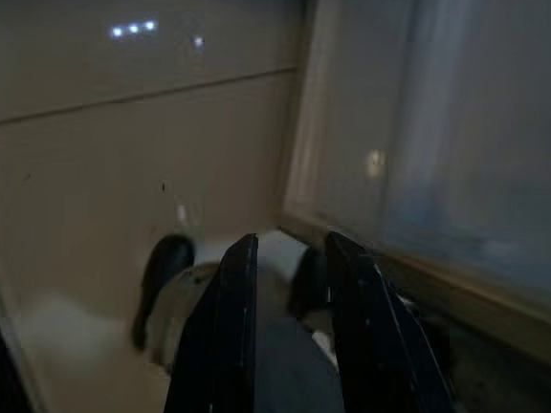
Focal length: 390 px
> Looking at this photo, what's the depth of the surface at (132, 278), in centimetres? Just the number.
58.9
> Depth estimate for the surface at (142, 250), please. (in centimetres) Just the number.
58.8
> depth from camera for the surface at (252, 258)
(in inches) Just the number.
3.7
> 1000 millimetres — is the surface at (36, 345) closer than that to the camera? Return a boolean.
true
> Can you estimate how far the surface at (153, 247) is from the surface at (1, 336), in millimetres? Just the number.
238
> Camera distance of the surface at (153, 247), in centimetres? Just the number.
59.3
